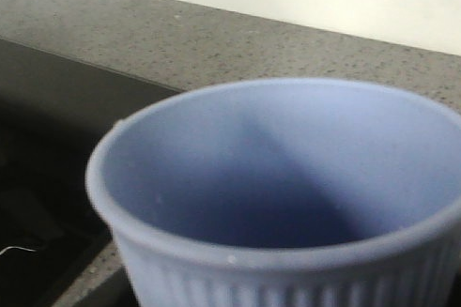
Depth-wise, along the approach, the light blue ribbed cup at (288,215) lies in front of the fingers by 0.7 in.
